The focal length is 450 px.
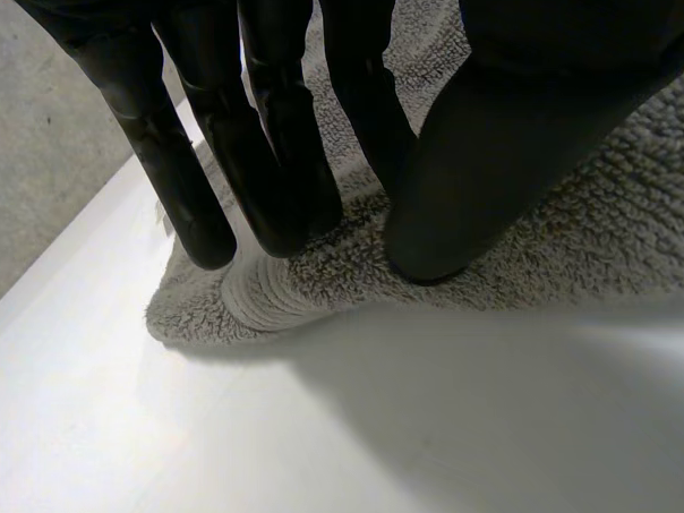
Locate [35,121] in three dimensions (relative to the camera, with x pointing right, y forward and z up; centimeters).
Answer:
(-39.2, 56.6, 17.3)

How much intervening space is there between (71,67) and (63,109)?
0.05 m

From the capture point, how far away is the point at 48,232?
606mm

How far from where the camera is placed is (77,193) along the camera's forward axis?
61.2 cm

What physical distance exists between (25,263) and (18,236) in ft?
0.13

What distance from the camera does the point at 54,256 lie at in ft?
1.85

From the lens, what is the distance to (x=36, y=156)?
57.6cm

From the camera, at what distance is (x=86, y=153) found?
60.6cm

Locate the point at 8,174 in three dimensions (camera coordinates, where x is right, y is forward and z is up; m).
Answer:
(-0.427, 0.565, 0.105)

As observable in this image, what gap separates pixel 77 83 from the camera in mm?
579

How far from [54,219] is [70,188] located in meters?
0.05

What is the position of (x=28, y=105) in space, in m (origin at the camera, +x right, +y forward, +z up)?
(-0.395, 0.558, 0.190)

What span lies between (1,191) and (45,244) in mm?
83

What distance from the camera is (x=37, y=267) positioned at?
577mm

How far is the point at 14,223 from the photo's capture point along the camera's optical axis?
1.914 ft

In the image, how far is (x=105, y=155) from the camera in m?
0.62
